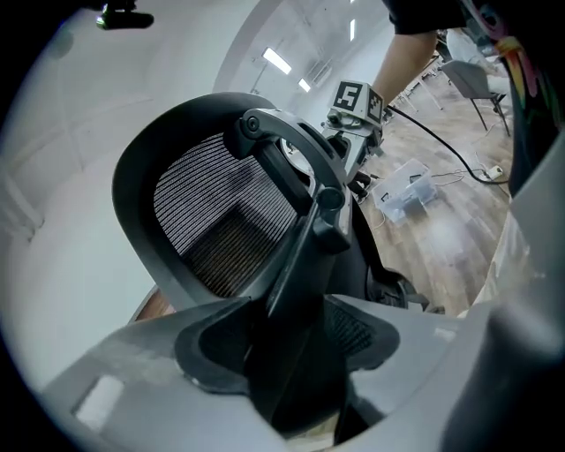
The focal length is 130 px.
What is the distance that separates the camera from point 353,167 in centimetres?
21.7

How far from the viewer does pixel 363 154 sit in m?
0.208

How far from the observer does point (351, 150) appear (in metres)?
0.212

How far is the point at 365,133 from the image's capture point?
0.186 m

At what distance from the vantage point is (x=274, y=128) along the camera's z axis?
0.129 meters

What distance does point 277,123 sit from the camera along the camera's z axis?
0.410 feet
